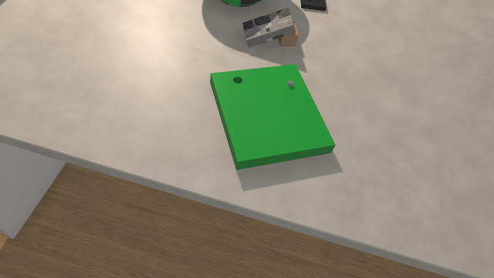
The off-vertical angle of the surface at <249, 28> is 67°.
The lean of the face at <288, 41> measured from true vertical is 0°.
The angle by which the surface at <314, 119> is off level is 0°.
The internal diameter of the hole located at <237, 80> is 0.8in.
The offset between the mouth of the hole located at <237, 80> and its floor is 0.6in.
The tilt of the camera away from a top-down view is 36°.
